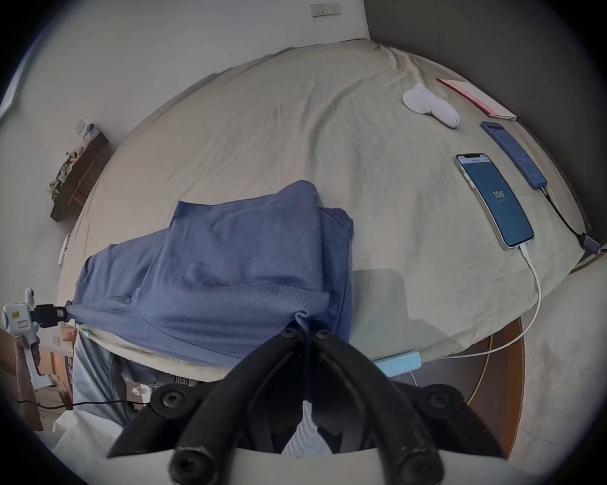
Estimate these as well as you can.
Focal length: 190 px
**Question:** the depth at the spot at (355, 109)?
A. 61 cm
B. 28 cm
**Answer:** B

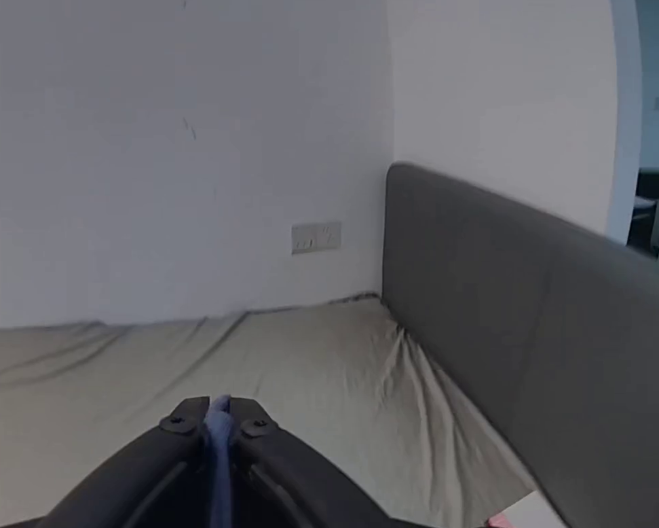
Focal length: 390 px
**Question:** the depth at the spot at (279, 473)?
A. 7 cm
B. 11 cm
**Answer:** A

